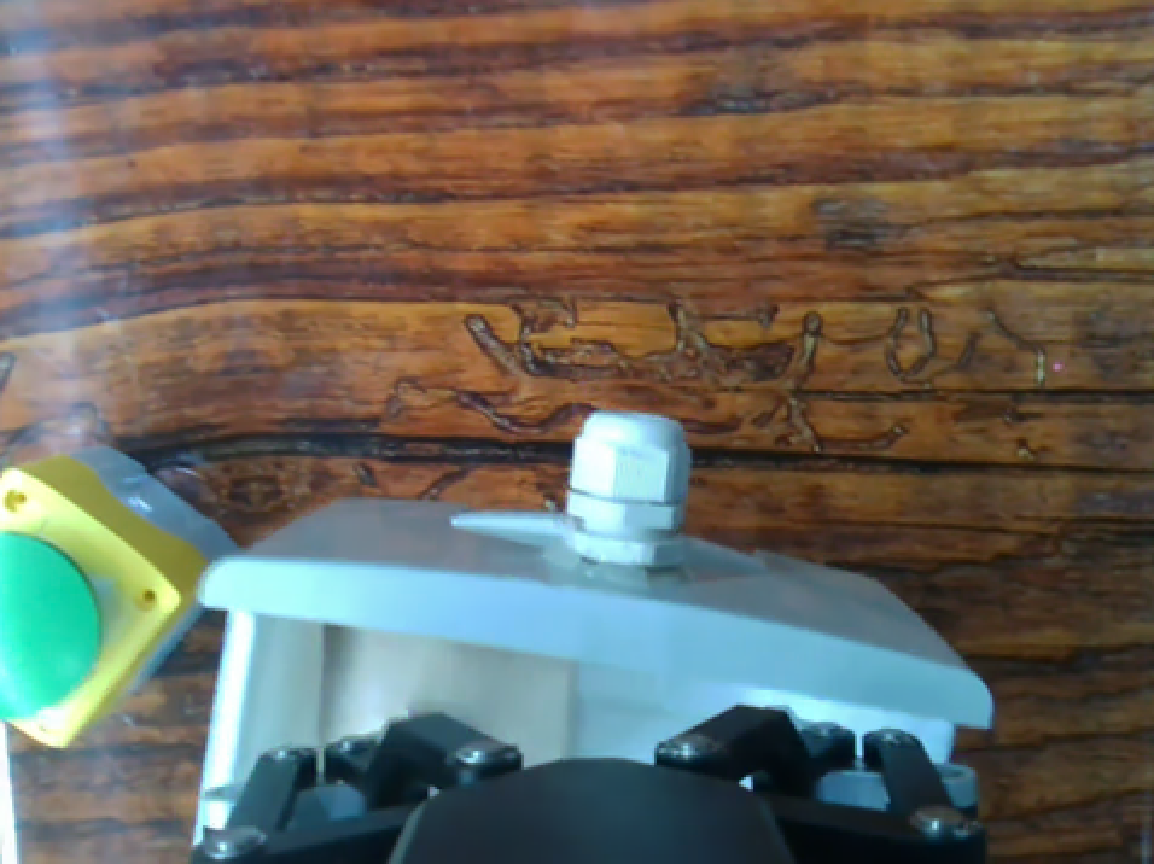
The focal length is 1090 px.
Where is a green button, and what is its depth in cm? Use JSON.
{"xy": [3, 606], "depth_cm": 33.4}
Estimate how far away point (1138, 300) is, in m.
0.41
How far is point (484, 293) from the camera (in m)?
0.41
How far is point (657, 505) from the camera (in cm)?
24.6
